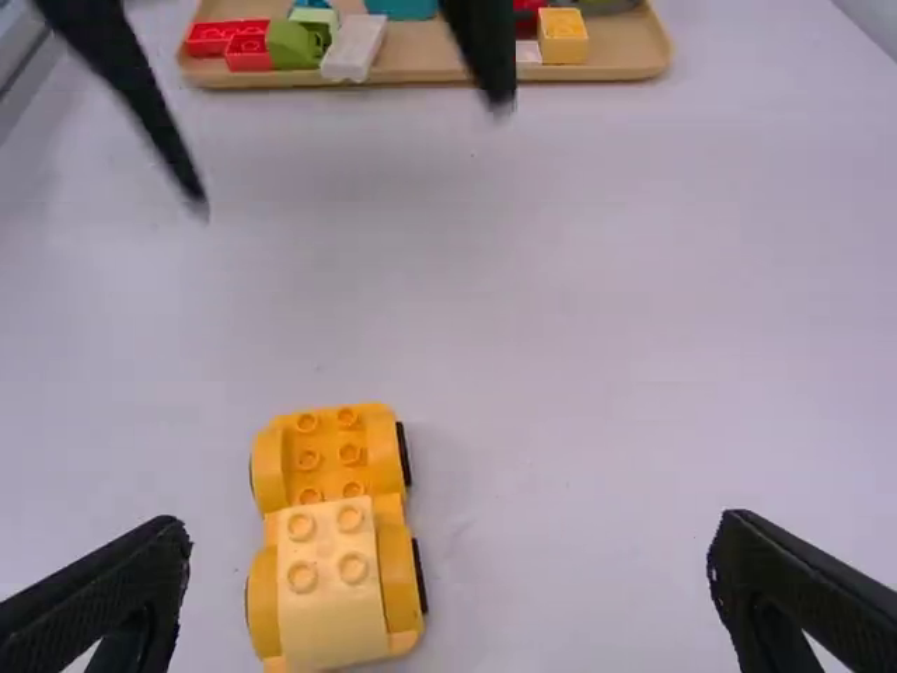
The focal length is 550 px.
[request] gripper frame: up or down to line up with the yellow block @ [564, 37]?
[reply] up
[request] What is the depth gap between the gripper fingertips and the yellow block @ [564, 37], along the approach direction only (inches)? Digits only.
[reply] 15.2
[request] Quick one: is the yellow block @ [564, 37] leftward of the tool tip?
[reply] no
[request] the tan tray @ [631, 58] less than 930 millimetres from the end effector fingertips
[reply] yes
